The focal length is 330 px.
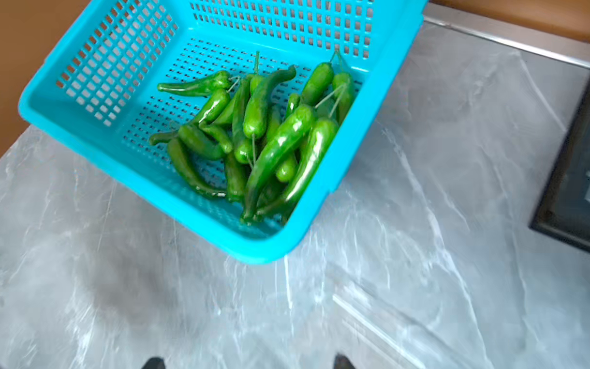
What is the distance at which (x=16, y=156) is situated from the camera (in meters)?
0.44

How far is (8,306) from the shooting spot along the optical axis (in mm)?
337

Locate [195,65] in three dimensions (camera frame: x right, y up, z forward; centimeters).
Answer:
(-13.8, 15.1, 42.9)

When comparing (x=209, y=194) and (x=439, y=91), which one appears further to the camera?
(x=439, y=91)

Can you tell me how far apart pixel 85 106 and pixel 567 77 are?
493mm

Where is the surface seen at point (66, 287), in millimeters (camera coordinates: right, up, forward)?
(-260, -109, 333)

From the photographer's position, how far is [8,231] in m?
0.38

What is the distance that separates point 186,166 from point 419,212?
225mm

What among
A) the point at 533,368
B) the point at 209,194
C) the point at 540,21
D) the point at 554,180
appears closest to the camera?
the point at 533,368

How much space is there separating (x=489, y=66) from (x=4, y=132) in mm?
662

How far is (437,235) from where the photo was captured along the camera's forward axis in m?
0.29

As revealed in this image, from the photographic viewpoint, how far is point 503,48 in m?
0.35

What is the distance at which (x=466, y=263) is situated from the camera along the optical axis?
277 mm

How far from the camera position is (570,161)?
25.7cm

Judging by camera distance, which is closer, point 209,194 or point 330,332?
point 330,332

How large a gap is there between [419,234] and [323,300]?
0.315 ft

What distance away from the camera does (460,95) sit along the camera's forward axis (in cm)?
33.7

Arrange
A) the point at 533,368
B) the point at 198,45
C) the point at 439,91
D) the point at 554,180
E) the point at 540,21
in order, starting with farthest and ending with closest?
the point at 198,45, the point at 540,21, the point at 439,91, the point at 554,180, the point at 533,368

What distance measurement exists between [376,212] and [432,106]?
115 millimetres

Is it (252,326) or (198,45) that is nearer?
(252,326)

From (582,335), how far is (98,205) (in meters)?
0.45

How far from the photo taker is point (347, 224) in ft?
1.00

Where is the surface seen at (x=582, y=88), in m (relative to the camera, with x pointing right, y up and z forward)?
(0.240, 0.075, 0.318)
